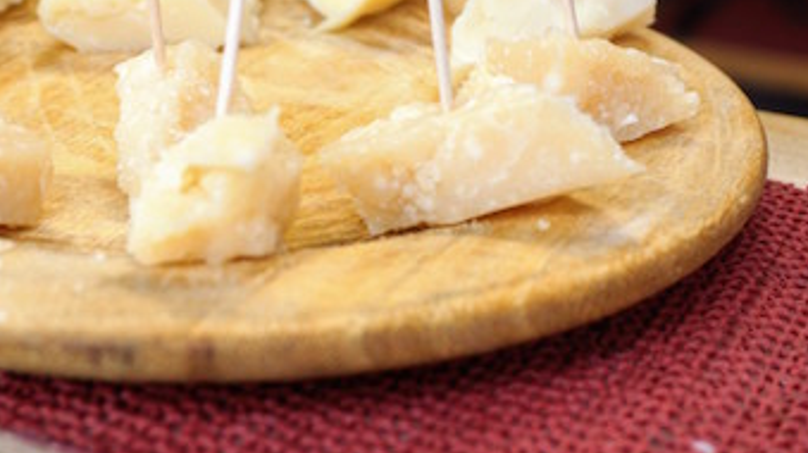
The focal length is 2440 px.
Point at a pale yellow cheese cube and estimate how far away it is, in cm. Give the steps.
Pixel: (473, 158)
Endpoints: (332, 175), (613, 139)
Span in the image = √((613 − 332)² + (175 − 139)²) = 283 px
Real span ≈ 4.1 cm
Depth = focal length × real span ÷ span in the image = 2440 × 4.1 ÷ 283 = 35.3 cm
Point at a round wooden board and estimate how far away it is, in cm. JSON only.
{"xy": [191, 303], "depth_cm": 33.5}
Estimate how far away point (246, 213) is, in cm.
34.5
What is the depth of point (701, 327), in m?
0.355
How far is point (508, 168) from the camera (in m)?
0.356
